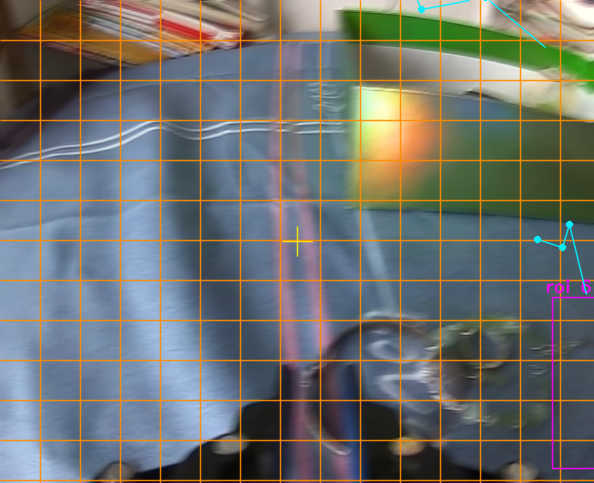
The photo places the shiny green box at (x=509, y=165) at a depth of 0.17m.
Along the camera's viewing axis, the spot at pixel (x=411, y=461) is 0.07m out.
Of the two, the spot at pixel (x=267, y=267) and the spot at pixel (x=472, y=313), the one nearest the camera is the spot at pixel (x=472, y=313).
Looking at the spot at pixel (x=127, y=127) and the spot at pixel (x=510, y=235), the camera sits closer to the spot at pixel (x=510, y=235).
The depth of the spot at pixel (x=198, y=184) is 0.23m.
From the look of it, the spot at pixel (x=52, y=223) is 0.22m from the camera.
